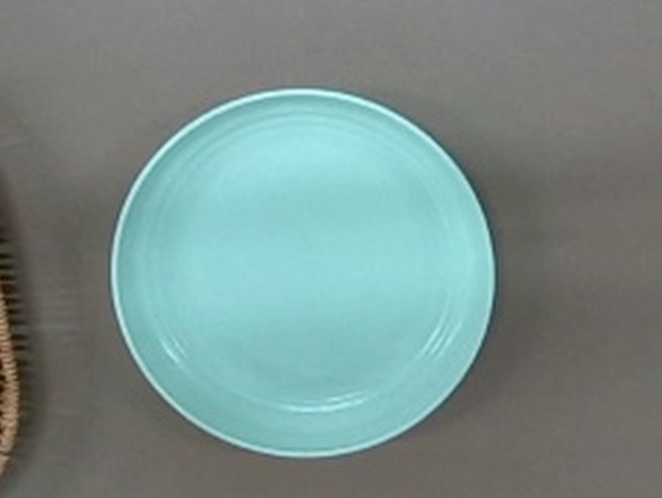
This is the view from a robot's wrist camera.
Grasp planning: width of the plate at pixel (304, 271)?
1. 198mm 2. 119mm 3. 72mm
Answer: 1
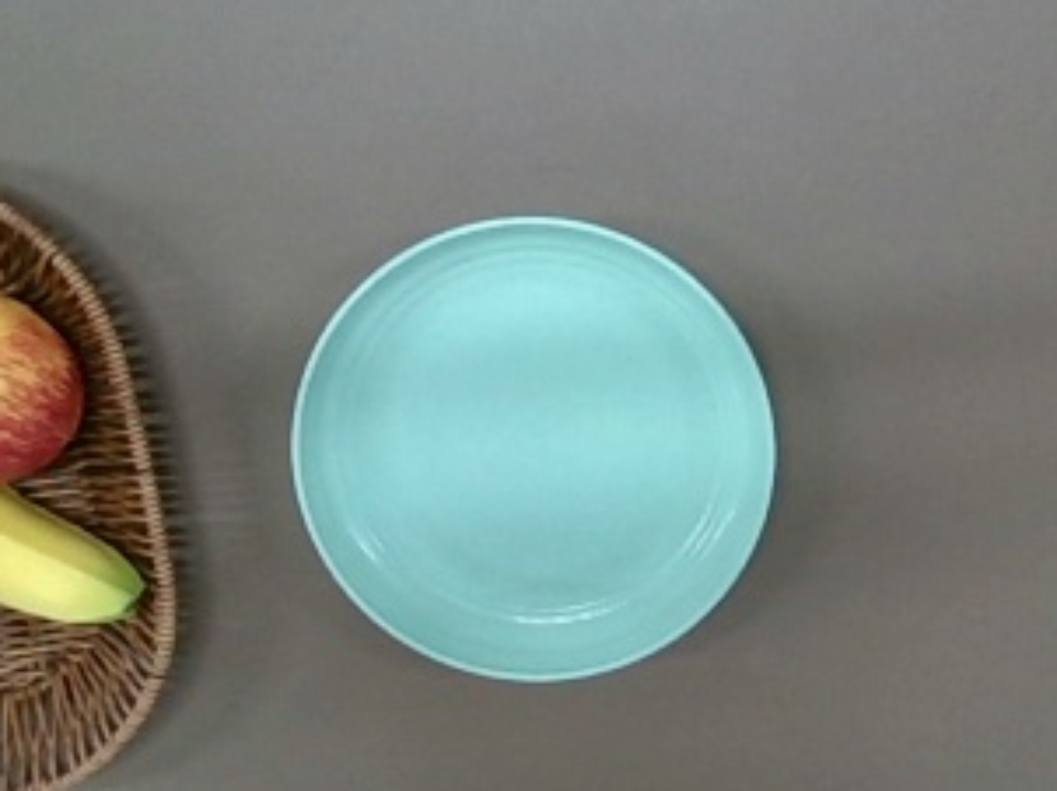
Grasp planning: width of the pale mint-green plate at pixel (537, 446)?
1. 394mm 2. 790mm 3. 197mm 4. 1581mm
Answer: 3
